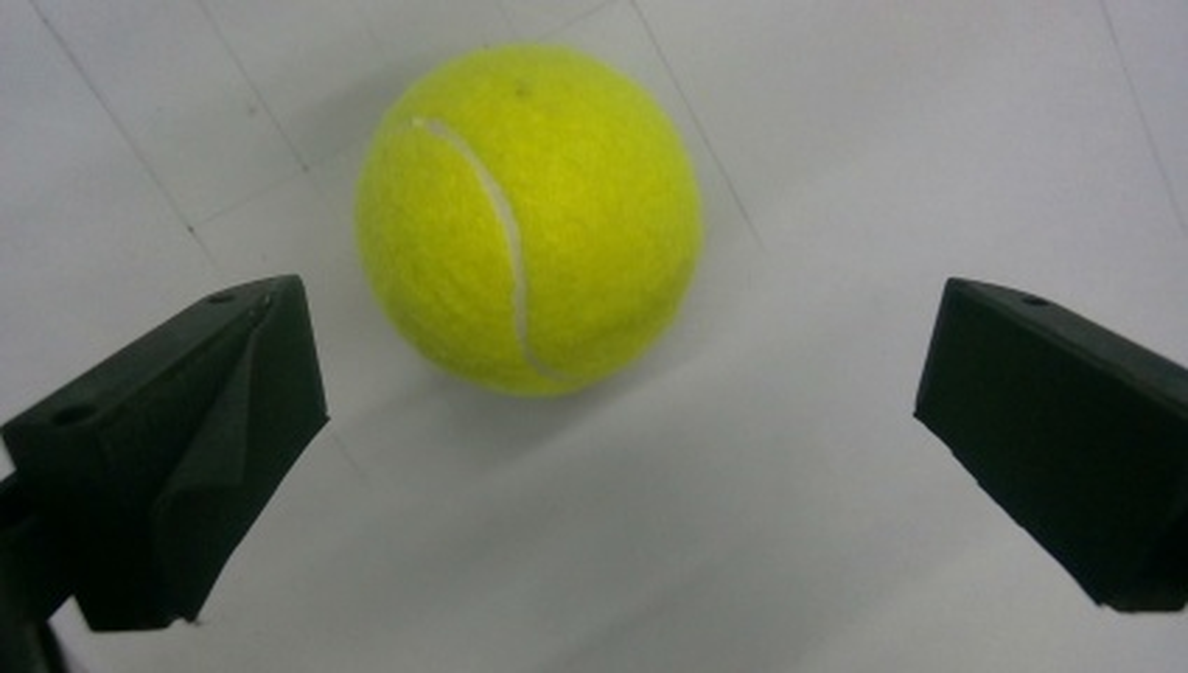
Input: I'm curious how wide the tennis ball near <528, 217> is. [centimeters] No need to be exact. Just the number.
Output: 6
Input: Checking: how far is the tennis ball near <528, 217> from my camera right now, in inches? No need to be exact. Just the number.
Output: 4
